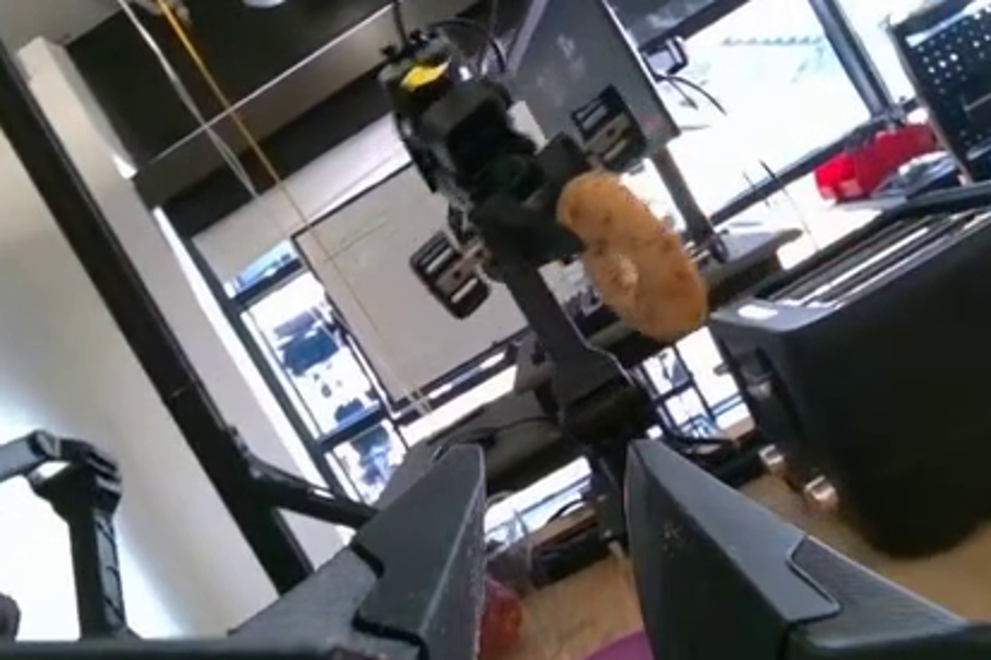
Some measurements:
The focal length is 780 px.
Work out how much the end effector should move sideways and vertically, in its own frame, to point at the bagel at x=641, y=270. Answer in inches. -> 2.9 in to the right, 2.1 in down
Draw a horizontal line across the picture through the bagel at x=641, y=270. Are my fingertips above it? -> no
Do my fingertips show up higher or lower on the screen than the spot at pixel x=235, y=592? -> higher
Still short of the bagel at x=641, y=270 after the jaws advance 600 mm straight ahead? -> no
